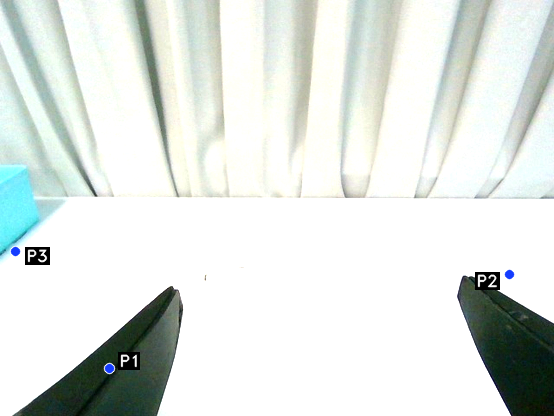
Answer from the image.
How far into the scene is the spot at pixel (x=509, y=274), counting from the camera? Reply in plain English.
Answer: Maybe 19.3 inches.
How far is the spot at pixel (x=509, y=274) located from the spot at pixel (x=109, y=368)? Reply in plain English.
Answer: It comes to 22.1 inches.
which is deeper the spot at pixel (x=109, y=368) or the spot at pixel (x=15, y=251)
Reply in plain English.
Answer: The spot at pixel (x=15, y=251), it's more distant.
